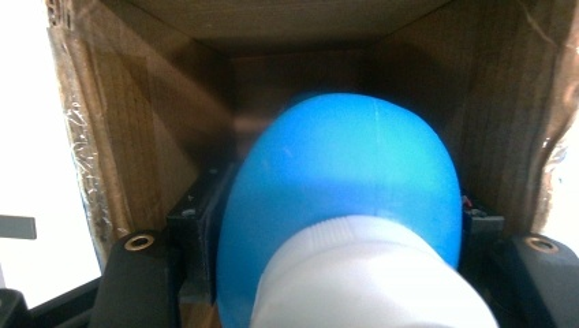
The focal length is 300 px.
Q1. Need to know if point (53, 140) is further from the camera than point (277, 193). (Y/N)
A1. Y

